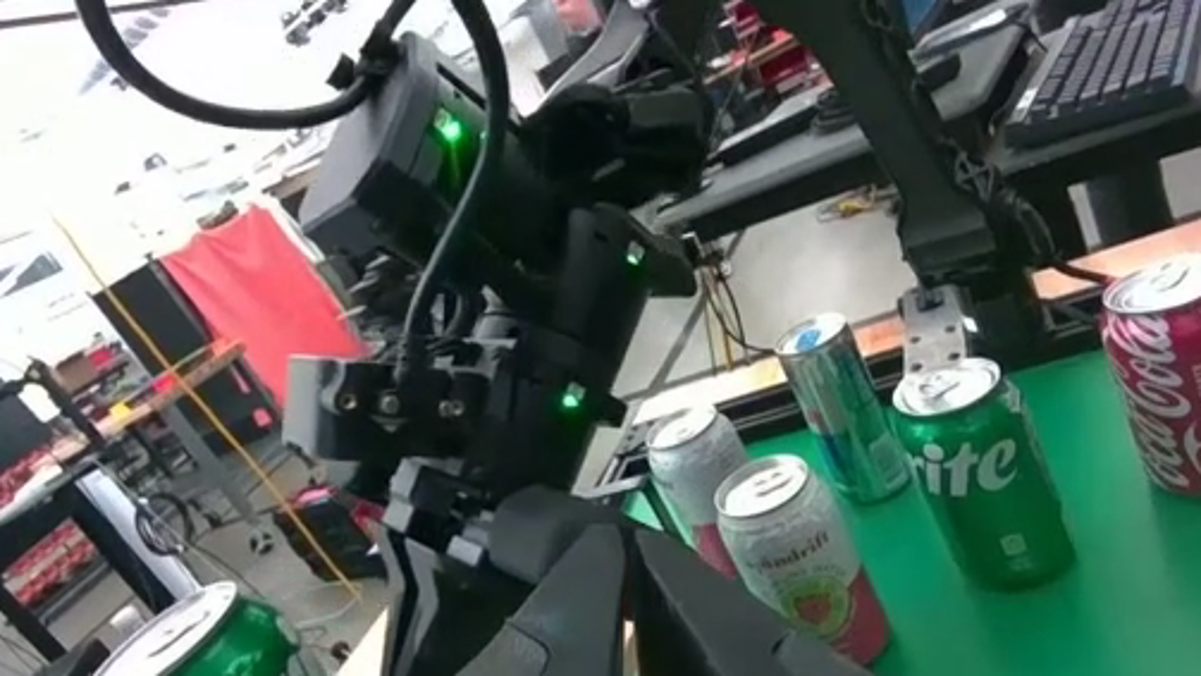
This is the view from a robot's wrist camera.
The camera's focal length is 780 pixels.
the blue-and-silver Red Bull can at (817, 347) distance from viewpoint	53.0 cm
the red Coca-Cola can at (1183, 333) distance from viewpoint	37.8 cm
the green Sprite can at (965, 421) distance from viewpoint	39.7 cm
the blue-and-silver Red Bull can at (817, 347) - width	4.9 cm
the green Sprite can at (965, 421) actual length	13.1 cm
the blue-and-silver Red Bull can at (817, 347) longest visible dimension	13.9 cm
